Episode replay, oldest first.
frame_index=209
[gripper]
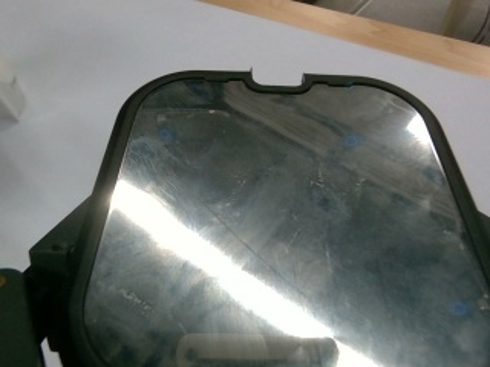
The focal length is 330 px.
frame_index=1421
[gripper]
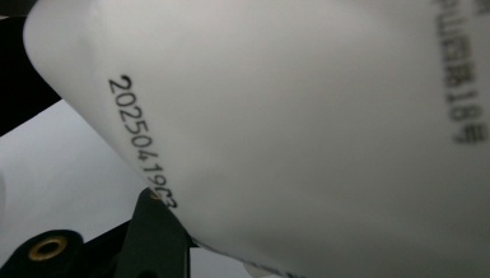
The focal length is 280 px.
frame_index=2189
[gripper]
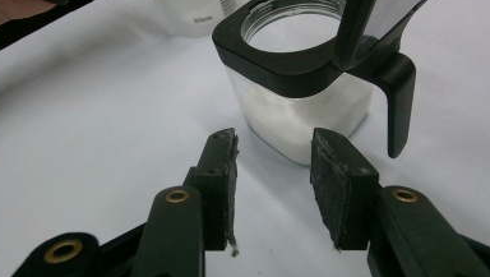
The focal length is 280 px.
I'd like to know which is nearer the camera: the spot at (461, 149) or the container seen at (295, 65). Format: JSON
{"estimate": "container seen at (295, 65)"}
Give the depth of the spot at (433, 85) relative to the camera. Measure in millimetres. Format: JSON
{"estimate_mm": 194}
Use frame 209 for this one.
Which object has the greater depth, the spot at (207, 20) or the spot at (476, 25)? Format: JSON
{"estimate": "spot at (476, 25)"}
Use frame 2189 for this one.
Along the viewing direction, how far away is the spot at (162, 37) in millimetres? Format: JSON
{"estimate_mm": 326}
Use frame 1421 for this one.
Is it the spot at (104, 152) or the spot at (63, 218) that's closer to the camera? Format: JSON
{"estimate": "spot at (63, 218)"}
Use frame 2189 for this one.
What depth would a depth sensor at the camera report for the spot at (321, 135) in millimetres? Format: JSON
{"estimate_mm": 99}
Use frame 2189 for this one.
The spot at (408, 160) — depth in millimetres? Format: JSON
{"estimate_mm": 166}
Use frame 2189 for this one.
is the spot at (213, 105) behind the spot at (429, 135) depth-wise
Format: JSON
{"estimate": true}
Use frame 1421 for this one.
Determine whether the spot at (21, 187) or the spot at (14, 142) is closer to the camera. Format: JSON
{"estimate": "spot at (21, 187)"}
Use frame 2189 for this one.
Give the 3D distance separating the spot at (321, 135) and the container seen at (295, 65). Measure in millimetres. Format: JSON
{"estimate_mm": 37}
